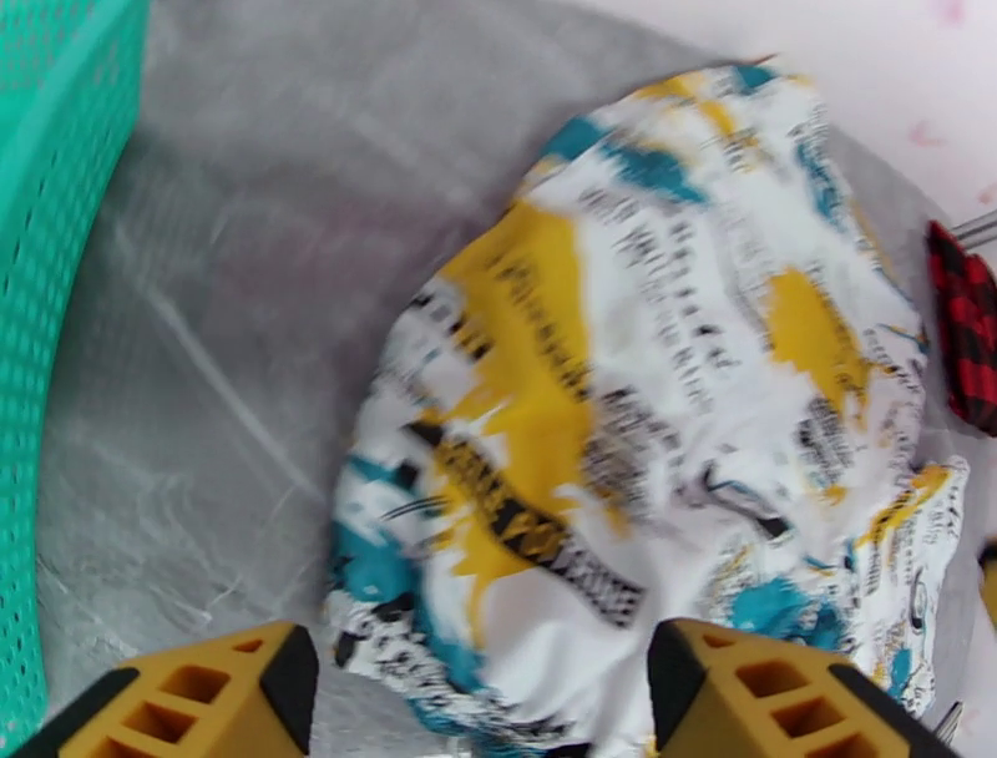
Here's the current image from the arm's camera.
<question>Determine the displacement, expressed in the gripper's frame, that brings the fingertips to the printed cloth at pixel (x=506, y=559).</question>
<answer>right: 0.2in, then down: 1.6in, then forward: 2.5in</answer>
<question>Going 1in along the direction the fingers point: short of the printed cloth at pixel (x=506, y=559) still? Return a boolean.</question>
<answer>true</answer>
